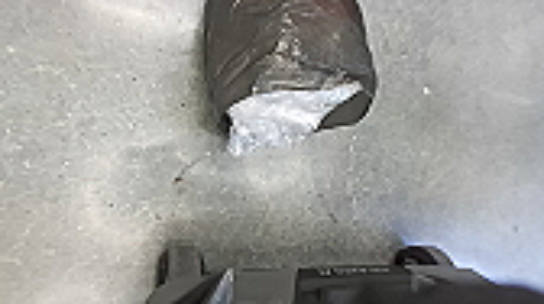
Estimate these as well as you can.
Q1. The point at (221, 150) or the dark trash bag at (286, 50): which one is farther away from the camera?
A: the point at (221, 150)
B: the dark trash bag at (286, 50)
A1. A

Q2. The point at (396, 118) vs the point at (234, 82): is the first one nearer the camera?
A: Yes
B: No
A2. B

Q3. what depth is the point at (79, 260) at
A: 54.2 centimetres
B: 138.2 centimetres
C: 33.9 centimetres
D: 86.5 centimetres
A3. A

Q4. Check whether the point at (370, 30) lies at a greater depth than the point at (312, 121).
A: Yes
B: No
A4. A

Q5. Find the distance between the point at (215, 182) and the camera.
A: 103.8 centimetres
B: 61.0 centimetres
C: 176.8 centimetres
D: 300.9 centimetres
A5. B

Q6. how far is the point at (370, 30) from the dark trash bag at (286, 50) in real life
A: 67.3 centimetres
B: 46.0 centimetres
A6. B

